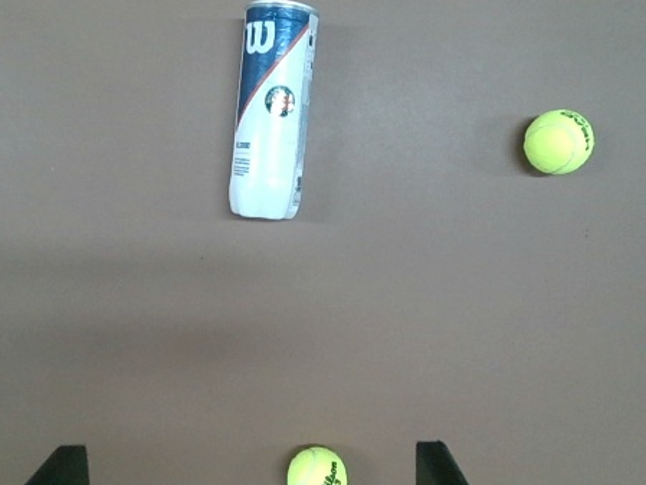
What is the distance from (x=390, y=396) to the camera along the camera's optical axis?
26.02 inches

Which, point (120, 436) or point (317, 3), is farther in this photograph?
point (120, 436)

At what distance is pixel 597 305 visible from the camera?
2.173ft

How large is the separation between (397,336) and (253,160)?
26.6 cm

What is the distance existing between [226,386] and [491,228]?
1.166ft

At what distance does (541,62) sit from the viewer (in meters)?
0.623

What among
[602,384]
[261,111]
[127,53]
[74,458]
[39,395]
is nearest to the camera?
[74,458]

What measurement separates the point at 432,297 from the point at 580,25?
337 millimetres

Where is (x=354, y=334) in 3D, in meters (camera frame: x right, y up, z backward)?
(0.036, -0.107, -0.648)

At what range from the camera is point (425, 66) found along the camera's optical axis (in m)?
0.615

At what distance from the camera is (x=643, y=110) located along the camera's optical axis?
0.636 meters

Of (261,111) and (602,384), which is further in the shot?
(602,384)

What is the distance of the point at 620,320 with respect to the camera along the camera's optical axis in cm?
66.6

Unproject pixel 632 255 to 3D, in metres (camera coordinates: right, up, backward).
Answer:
(0.354, -0.015, -0.657)

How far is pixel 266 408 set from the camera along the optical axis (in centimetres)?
65.3

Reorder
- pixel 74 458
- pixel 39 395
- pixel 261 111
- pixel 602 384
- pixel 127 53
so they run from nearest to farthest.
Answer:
pixel 74 458, pixel 261 111, pixel 127 53, pixel 39 395, pixel 602 384

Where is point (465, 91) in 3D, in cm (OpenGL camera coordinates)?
(15.5, 16.5, -62.1)

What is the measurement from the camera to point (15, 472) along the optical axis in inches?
25.31

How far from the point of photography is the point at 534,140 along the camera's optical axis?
599 millimetres

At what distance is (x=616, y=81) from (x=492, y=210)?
0.194 meters

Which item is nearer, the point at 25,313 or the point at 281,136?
the point at 281,136

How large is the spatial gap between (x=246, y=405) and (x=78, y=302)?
229 mm

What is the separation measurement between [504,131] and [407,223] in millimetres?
146
